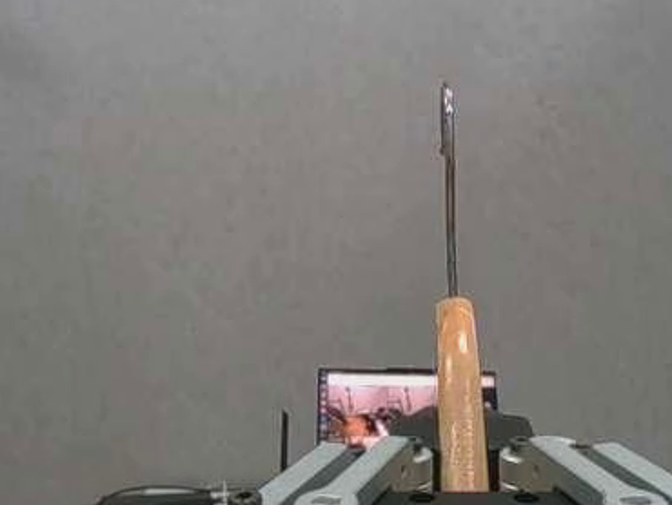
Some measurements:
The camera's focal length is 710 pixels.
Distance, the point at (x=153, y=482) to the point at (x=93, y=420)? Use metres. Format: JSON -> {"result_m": 0.17}
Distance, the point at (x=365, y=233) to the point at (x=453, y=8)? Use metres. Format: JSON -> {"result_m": 0.55}
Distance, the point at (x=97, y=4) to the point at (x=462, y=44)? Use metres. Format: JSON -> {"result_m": 0.78}
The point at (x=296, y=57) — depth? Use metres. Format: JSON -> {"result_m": 1.57}
